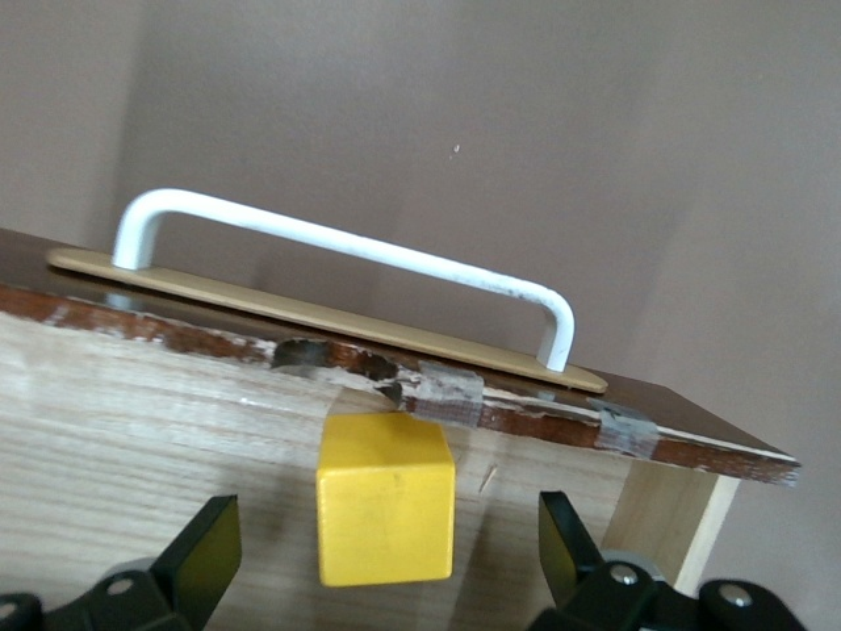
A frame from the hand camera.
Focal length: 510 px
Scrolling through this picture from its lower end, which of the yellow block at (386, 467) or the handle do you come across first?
the yellow block
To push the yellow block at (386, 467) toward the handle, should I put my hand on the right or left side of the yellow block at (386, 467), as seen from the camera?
right
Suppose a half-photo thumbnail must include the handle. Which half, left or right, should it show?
left
